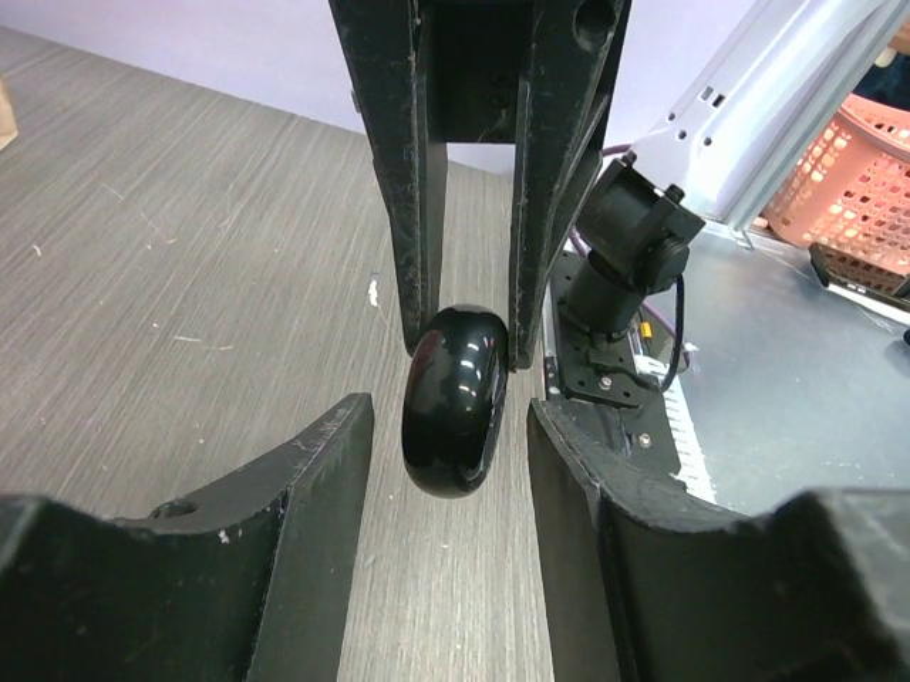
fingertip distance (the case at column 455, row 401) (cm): 2.7
